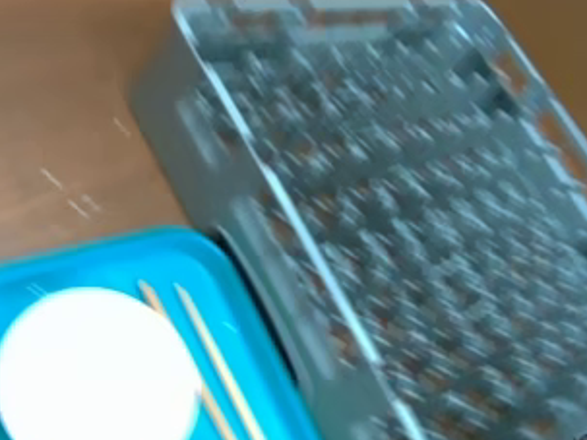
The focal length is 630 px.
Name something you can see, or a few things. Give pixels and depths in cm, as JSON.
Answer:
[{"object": "rack", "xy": [419, 233], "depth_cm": 66.5}]

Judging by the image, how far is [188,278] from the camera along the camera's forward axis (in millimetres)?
504

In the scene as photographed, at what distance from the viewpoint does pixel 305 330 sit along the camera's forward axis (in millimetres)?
474

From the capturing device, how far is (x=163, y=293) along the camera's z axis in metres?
0.484

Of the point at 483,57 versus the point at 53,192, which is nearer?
the point at 53,192

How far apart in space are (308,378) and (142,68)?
11.68 inches

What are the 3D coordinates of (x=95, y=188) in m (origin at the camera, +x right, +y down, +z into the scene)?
(-0.160, -0.025, 0.503)

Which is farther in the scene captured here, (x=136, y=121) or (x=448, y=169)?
(x=448, y=169)

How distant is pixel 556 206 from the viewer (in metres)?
0.792

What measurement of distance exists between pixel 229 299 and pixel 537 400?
33.4cm

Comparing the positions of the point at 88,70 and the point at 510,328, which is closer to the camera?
the point at 88,70

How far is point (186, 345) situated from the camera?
472 millimetres

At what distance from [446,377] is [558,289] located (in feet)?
0.731

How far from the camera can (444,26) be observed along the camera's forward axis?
81.8 centimetres

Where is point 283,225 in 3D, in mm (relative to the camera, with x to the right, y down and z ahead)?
(-8, 5, 474)

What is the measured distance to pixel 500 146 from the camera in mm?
820

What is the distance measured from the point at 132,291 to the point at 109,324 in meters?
0.074

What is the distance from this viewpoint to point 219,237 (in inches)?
20.37
